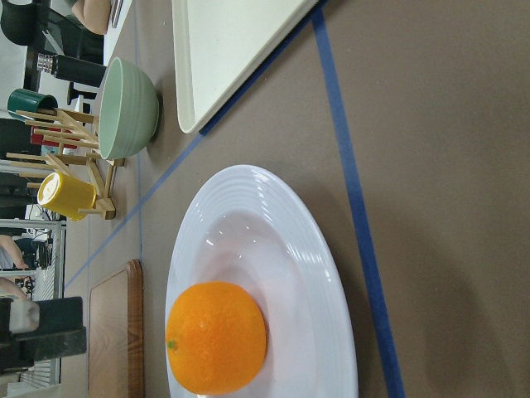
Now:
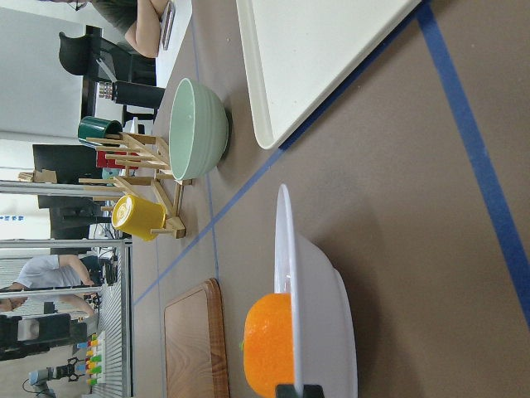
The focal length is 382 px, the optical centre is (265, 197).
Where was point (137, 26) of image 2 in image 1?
[85, 0]
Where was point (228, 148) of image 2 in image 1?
[158, 131]
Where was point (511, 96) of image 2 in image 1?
[371, 97]
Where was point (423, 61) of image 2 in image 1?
[313, 61]
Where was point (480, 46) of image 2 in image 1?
[354, 51]
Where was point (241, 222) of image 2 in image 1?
[164, 204]
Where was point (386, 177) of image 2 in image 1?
[279, 165]
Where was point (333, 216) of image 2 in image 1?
hidden
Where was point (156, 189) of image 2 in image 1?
[90, 169]
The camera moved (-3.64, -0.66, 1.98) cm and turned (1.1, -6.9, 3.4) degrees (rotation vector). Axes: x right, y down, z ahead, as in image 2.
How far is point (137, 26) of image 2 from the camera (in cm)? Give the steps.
In image 1: (85, 0)
Lens distortion: small
Corrected for the turn = (85, 0) rotated by (-1.1, 6.9, -3.4) degrees = (129, 27)
Parallax in x = 129 - 137 = -8 px, too small to triangulate
Depth by eye ~ 149.9 cm
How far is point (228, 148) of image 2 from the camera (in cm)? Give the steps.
In image 1: (158, 131)
Lens distortion: small
Corrected for the turn = (158, 131) rotated by (-1.1, 6.9, -3.4) degrees = (203, 145)
Parallax in x = 203 - 228 = -25 px
Pixels from centre = 203 - 265 = -62 px
Depth = (focal length * move right - pixels from centre * move ahead) / parallax = (382 * (-3.64) - (-62) * 1.98) / (-25) = (-1390.48 - (-122.76)) / (-25) = -1267.72 / (-25) = 50.7 cm
